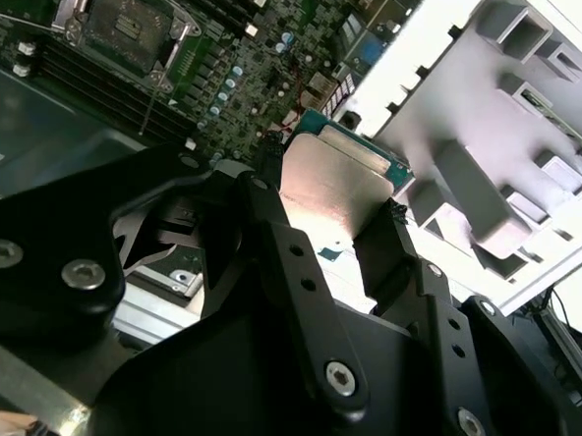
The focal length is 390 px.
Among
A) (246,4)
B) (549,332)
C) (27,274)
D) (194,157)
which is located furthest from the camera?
(549,332)

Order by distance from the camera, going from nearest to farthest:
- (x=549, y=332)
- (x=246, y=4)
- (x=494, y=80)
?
(x=246, y=4) < (x=494, y=80) < (x=549, y=332)

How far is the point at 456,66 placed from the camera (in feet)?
1.094

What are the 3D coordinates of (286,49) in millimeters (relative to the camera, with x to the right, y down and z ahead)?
(-4, -138, 317)

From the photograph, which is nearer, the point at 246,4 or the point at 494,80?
the point at 246,4

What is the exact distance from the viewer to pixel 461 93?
0.346 meters

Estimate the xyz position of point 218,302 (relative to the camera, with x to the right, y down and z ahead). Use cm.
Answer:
(-1.8, 2.1, 9.7)

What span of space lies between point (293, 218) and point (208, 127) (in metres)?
0.237

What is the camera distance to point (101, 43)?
32.2cm

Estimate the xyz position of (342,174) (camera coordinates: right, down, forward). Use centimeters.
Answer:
(1.8, -1.6, 13.9)

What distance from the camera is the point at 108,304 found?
2.48 inches

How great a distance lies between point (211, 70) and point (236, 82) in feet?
0.074

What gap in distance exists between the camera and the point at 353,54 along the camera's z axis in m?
0.218

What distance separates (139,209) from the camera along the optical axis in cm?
8.7

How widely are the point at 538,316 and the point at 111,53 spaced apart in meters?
1.301

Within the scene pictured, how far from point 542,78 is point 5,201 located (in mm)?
396

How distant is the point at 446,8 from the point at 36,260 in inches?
7.06

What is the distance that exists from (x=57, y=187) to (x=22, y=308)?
0.030 meters

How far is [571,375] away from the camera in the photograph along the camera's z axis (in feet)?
3.708

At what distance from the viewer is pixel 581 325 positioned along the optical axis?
148.5 centimetres

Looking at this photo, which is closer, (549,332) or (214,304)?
(214,304)

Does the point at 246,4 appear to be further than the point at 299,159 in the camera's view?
Yes

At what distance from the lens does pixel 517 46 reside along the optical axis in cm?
29.7
